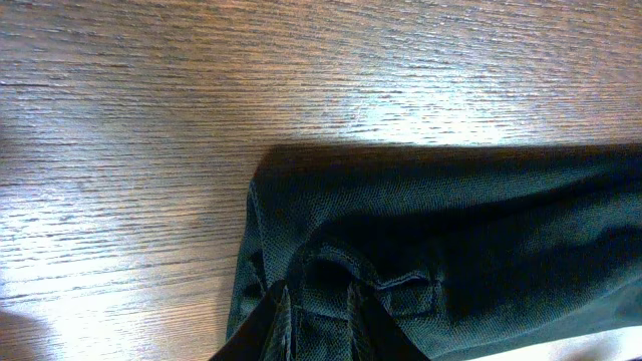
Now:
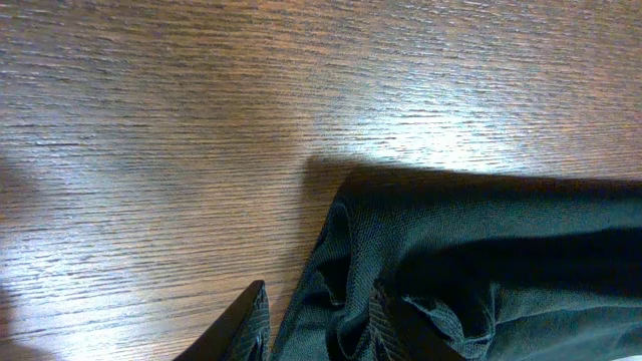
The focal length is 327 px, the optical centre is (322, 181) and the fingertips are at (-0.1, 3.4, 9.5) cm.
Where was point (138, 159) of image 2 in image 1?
[119, 107]
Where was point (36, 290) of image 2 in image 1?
[13, 252]
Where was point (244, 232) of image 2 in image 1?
[237, 193]
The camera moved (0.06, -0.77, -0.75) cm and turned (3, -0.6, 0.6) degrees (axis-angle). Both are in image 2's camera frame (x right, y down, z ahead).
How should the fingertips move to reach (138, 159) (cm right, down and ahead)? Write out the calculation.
Same point in image 1: (119, 107)
Lens distortion: small
With the camera's turn undone = (119, 107) rotated by (-3, 0.6, -0.6) degrees = (125, 127)
Disparity in y = 127 − 159 = -32 px
Pixels from centre = 127 − 181 = -54 px
Depth = (focal length × move down − pixels from centre × move ahead) ÷ disparity = (327 × (-0.77) − (-54) × (-0.75)) ÷ (-32) = (-251.79 − 40.5) ÷ (-32) = -292.29 ÷ (-32) = 9.1 cm
Right of the camera = (x − centre x) × depth ÷ focal length = (138 − 322) × 9.1 ÷ 327 = -5.1 cm
Down from the camera = (y − centre y) × depth ÷ focal length = (159 − 181) × 9.1 ÷ 327 = -0.6 cm
From the fingertips = (right, down, depth) − fingertips = (-5.1, -0.6, 9.1) − (-0.1, 3.4, 9.5) = (-5.0, -4.0, -0.4) cm
Is that point where the fingertips would close? no
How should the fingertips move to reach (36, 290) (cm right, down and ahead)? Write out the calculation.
Same point in image 1: (13, 252)
Lens distortion: small
With the camera's turn undone = (13, 252) rotated by (-3, 0.6, -0.6) degrees = (16, 273)
Disparity in x = 16 − 36 = -20 px
Pixels from centre = 16 − 322 = -306 px
Depth = (focal length × move right − pixels from centre × move ahead) ÷ disparity = (327 × 0.06 − (-306) × (-0.75)) ÷ (-20) = (19.62 − 229.5) ÷ (-20) = -209.88 ÷ (-20) = 10.5 cm
Right of the camera = (x − centre x) × depth ÷ focal length = (36 − 322) × 10.5 ÷ 327 = -9.2 cm
Down from the camera = (y − centre y) × depth ÷ focal length = (290 − 181) × 10.5 ÷ 327 = 3.5 cm
From the fingertips = (right, down, depth) − fingertips = (-9.2, 3.5, 10.5) − (-0.1, 3.4, 9.5) = (-9.1, 0.1, 1.0) cm
Is that point where the fingertips would close? no
